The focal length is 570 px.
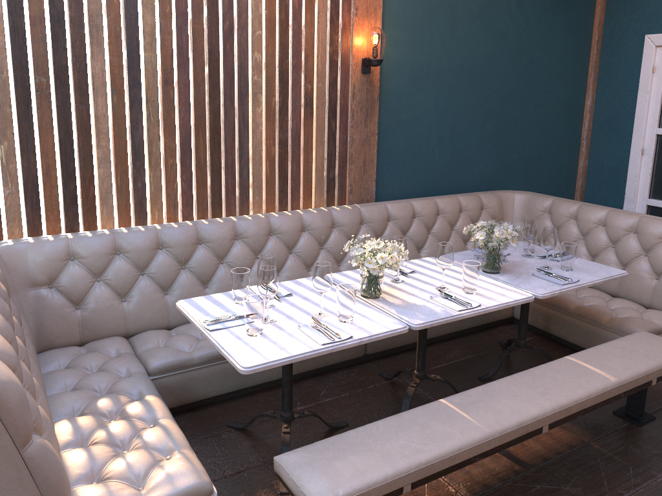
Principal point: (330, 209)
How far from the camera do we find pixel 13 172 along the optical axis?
307 cm

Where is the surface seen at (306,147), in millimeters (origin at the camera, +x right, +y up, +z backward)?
(-173, 430, -3971)

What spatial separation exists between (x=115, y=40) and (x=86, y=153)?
655 mm

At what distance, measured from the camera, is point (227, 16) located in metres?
3.51

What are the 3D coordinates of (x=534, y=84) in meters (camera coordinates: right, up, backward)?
(1.83, 1.12, -5.12)

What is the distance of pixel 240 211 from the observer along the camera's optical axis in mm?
3803

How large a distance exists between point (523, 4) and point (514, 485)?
388 cm

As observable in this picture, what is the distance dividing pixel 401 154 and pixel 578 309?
5.53 ft

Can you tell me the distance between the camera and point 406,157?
451 centimetres

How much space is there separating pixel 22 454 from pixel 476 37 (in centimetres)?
421

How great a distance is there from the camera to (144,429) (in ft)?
7.69

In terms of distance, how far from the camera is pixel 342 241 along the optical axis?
3.96m

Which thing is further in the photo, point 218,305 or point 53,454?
point 218,305

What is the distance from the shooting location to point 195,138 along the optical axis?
355 centimetres

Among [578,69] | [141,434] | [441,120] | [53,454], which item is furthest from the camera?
[578,69]

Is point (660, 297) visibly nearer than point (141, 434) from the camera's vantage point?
No

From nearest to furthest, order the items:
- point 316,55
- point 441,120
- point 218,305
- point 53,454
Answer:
point 53,454 < point 218,305 < point 316,55 < point 441,120

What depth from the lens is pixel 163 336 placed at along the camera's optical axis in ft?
10.5

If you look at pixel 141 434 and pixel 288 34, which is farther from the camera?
pixel 288 34

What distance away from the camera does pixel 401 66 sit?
14.2 ft

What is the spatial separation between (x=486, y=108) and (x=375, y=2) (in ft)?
4.70

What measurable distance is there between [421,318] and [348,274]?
0.67 m

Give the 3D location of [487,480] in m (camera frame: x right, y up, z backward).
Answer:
(0.69, -1.20, -2.52)
